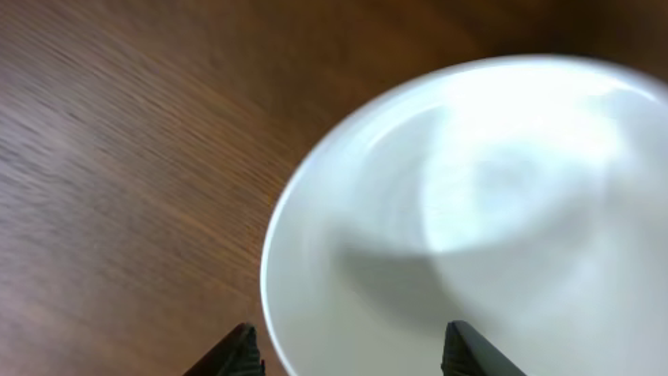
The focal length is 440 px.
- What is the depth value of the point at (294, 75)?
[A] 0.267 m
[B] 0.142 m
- B
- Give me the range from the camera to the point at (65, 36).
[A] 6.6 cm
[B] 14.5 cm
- B
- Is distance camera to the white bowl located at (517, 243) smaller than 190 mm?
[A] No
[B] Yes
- B
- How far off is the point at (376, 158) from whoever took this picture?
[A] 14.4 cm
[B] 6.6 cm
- A
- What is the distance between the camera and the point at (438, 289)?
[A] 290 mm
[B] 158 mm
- B
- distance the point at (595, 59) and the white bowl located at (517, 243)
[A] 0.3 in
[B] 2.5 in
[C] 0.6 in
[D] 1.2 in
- B
